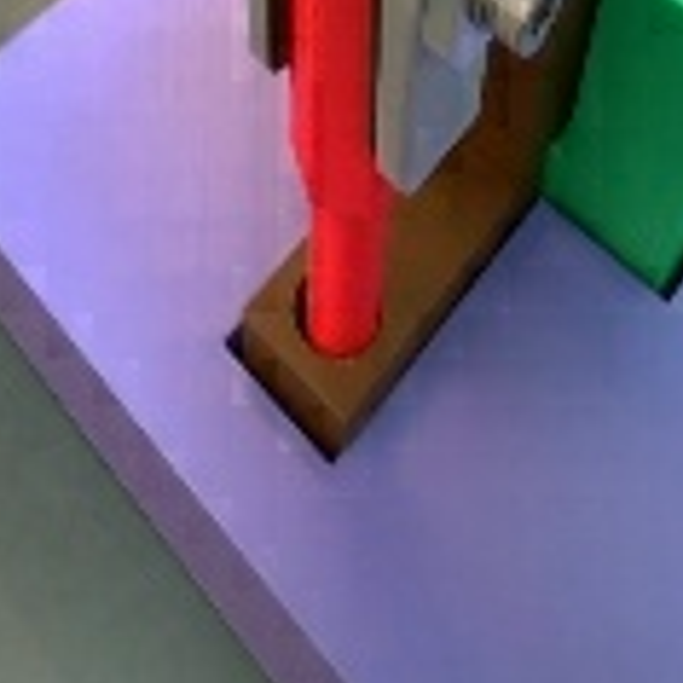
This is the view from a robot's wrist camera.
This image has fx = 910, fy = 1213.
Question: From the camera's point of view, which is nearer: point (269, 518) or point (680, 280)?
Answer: point (269, 518)

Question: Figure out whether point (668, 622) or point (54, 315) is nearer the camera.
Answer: point (668, 622)

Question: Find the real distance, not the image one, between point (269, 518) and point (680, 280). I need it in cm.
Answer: 10.6 centimeters

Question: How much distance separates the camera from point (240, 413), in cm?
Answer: 19.4 centimeters

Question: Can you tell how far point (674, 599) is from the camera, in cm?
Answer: 17.8 centimeters

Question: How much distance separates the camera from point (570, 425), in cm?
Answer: 19.3 centimeters

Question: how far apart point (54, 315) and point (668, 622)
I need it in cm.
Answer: 13.8 centimeters

